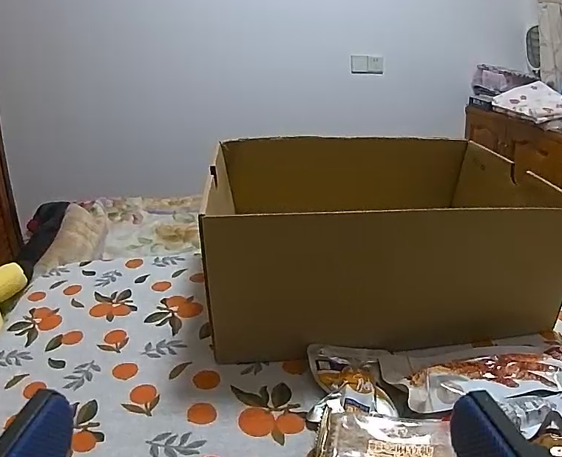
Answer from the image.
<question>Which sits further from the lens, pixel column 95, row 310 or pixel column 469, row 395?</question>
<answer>Pixel column 95, row 310.</answer>
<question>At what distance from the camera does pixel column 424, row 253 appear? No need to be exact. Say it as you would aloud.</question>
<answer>Three hundred nine millimetres.</answer>
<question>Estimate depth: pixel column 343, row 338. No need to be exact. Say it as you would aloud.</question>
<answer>Three hundred thirty-six millimetres.</answer>
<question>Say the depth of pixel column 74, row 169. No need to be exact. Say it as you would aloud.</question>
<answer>Two thousand one hundred thirty-five millimetres.</answer>
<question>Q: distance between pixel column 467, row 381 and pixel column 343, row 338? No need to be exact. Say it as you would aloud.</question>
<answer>One hundred millimetres.</answer>
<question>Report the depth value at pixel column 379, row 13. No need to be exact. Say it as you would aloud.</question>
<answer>Two thousand eighty-three millimetres.</answer>
